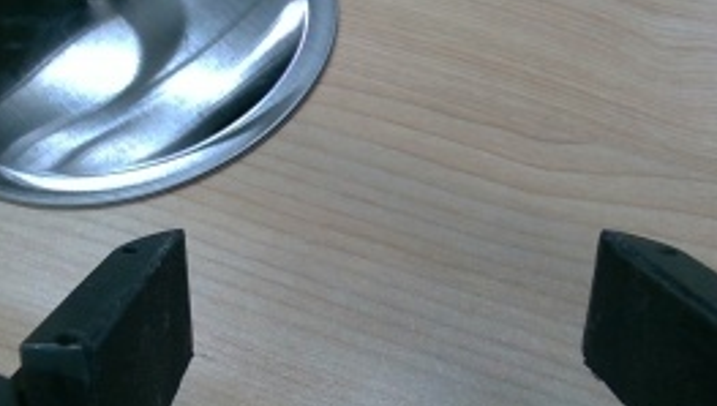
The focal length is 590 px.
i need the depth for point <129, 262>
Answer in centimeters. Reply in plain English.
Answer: From where the picture was taken, point <129, 262> is about 8.4 cm away.
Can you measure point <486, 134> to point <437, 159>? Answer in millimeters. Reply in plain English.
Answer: Point <437, 159> lies at a distance from point <486, 134> of about 17 mm.
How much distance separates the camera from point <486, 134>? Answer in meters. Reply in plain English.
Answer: The camera is separated from point <486, 134> by 0.177 m.
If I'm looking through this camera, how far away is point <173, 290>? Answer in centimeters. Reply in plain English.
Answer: From the lens, point <173, 290> is about 9.1 cm away.
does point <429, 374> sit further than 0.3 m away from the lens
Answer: no
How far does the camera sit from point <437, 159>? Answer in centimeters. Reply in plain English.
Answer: Seen from the camera, point <437, 159> lies at a depth of 17.3 cm.
